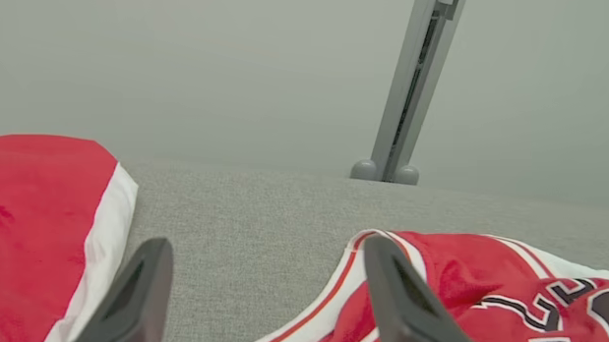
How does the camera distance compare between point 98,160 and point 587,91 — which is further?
point 587,91

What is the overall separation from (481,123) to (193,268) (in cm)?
61.1

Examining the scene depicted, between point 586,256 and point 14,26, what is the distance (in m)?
0.71

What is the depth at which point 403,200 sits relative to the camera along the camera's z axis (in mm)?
416

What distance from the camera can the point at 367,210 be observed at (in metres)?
0.38

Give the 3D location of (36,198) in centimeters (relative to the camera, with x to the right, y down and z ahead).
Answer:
(-16.4, 1.6, 28.5)

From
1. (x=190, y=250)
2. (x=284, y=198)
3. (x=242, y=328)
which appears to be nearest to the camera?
(x=242, y=328)

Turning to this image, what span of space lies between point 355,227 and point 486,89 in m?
0.48

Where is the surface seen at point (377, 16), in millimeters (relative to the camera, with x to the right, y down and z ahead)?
(98, -210, 681)

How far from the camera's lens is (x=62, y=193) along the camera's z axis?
289 millimetres

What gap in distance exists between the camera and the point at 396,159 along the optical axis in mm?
784

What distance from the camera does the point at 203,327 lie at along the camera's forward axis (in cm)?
23.3

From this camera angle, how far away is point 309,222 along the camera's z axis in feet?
1.13

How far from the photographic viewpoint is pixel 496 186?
0.81 metres

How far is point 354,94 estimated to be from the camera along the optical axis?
0.73 m

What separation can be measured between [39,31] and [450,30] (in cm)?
56.0

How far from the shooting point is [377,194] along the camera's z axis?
0.42 metres

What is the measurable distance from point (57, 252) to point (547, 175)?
784 millimetres

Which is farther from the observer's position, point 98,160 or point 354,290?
point 98,160

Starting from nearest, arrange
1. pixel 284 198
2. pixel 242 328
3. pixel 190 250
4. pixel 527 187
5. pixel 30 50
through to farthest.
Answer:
1. pixel 242 328
2. pixel 190 250
3. pixel 284 198
4. pixel 30 50
5. pixel 527 187

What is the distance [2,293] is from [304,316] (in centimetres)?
14.8

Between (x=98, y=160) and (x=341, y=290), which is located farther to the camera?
(x=98, y=160)

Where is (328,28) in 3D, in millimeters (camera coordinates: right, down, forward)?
(32, -193, 680)
